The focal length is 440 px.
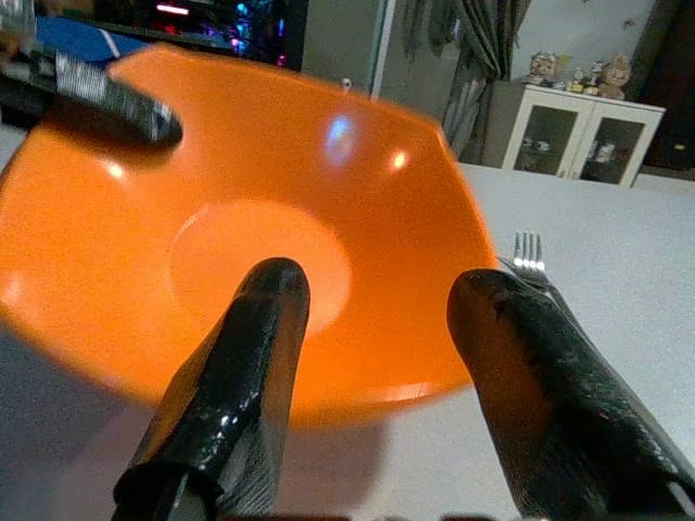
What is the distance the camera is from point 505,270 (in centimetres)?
34.4

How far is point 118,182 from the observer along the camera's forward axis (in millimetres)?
191

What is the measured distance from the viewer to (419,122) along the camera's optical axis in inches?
10.61

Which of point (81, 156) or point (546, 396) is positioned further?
point (81, 156)

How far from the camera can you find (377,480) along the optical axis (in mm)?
153

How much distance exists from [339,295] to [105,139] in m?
0.12

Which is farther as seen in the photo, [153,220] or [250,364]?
[153,220]

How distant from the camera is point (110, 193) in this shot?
18.5 cm

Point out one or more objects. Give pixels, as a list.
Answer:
- bowl (273, 250)

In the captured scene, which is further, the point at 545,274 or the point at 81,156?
the point at 545,274

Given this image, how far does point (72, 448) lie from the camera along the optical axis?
144 mm

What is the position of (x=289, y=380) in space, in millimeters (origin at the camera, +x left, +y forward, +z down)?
(11, 80, 23)

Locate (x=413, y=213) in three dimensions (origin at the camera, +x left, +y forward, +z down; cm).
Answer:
(-3.6, 24.8, -2.4)

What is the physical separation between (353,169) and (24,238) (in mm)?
172

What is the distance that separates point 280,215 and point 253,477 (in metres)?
0.20

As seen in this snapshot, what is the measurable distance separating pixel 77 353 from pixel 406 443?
0.12m

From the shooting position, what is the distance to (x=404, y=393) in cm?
13.0

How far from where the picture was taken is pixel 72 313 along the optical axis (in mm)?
134
